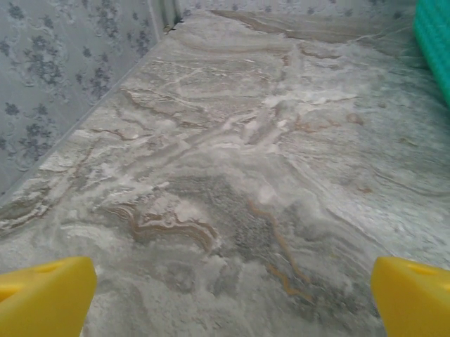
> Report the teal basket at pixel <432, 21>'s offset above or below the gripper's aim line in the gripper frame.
0.09 metres up
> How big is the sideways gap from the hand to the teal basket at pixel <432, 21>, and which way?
0.19 metres to the right
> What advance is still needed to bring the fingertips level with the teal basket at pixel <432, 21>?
About 0.23 metres
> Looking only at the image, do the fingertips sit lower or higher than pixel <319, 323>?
Higher
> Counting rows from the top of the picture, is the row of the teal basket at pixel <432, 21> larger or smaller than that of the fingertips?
Smaller
